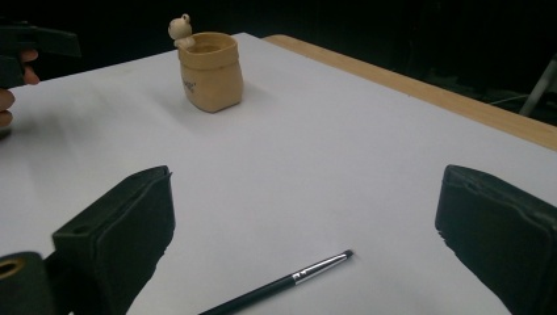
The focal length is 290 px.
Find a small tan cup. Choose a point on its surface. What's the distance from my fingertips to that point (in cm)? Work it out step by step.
Where the fingertips would meet: pixel (300, 174), depth ~ 11.2 cm
Small tan cup: pixel (212, 71), depth ~ 33.2 cm
Ahead = object depth - fingertip depth = 33.2 - 11.2 = 22.0 cm
Right of the fingertips ~ -8.5 cm
Down from the fingertips ~ -10.6 cm
Distance = sqrt(ahead**2 + right**2 + down**2) = sqrt(22.0**2 + (-8.5)**2 + (-10.6)**2) = 25.9 cm
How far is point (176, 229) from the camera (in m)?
0.226
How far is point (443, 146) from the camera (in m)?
0.306
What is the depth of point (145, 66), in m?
0.489
